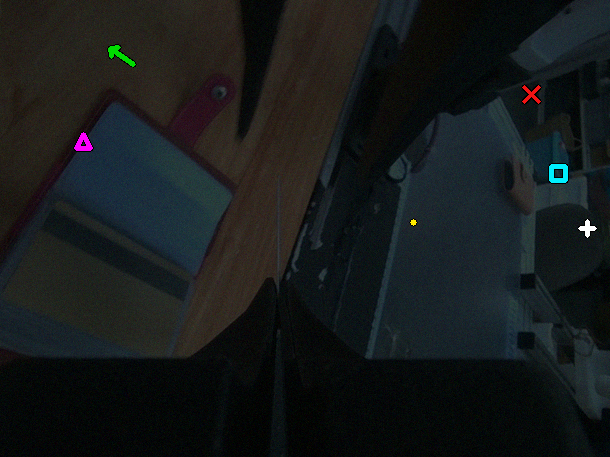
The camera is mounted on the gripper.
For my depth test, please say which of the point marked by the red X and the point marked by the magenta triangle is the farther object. point marked by the red X
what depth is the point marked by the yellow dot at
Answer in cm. 48.4
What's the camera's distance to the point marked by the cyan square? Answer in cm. 346.9
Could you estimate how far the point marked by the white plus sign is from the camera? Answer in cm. 143.8
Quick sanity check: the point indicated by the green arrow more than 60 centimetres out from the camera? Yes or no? no
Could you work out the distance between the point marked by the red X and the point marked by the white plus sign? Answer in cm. 335.0
